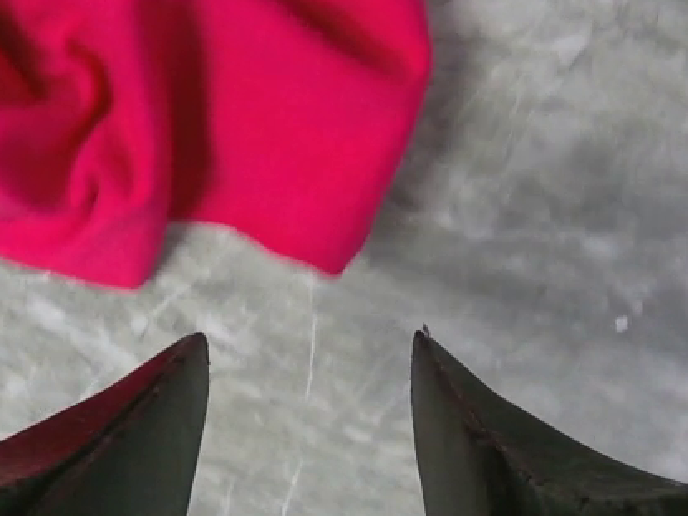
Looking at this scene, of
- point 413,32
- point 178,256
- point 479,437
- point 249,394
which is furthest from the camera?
point 249,394

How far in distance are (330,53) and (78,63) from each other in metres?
0.065

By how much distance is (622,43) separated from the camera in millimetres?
128

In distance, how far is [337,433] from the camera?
21.6 centimetres

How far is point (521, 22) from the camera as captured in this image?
0.434ft

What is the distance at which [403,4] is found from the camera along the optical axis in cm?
12.7

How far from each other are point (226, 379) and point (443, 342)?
80 millimetres

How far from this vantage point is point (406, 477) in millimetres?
216

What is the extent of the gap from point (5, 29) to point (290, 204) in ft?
0.267

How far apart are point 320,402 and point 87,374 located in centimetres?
9.7

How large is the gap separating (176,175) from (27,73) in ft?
0.149

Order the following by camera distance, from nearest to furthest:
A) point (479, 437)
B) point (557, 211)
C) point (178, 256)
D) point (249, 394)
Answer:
point (479, 437) < point (557, 211) < point (178, 256) < point (249, 394)

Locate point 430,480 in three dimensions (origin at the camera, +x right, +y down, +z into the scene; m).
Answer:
(0.016, 0.041, 0.120)

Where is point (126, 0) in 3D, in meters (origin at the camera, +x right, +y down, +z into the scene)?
(-0.045, -0.054, 0.135)

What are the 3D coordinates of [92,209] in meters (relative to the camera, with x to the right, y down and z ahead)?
(-0.067, -0.013, 0.172)

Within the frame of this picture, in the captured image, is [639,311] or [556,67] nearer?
[556,67]

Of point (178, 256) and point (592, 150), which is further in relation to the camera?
point (178, 256)

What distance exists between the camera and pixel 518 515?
0.063m

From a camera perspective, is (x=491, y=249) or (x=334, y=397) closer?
(x=491, y=249)

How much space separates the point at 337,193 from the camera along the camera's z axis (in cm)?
14.8

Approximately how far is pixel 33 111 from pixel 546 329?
0.463ft

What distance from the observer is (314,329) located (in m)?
0.194

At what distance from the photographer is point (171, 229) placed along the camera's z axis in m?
0.192
